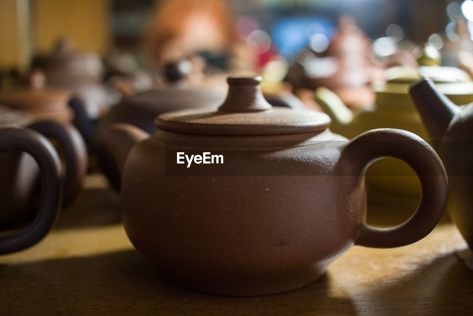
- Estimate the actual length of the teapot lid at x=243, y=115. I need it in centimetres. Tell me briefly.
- A ruler laid along the teapot lid at x=243, y=115 would read about 7.1 cm.
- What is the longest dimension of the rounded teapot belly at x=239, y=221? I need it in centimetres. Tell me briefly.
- A ruler laid along the rounded teapot belly at x=239, y=221 would read about 9.2 cm.
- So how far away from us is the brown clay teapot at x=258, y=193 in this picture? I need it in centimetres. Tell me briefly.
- In this image, the depth of the brown clay teapot at x=258, y=193 is roughly 27.0 cm.
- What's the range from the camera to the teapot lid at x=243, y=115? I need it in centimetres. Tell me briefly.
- Measured from the camera, the teapot lid at x=243, y=115 is 29.7 cm away.
